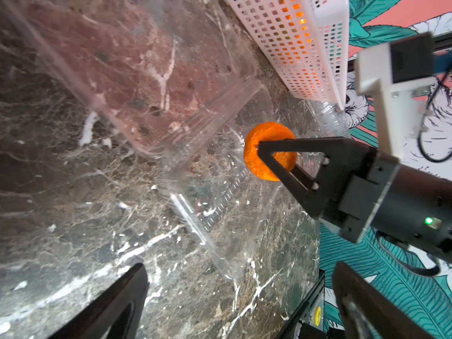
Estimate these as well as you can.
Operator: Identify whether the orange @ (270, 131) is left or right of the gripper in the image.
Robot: Right
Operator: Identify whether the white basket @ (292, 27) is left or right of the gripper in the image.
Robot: Right
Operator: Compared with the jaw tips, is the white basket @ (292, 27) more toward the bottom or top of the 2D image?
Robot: Top
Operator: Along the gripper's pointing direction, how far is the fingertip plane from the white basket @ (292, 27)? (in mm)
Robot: About 232 mm
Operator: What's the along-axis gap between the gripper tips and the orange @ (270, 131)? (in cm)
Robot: About 12.5 cm
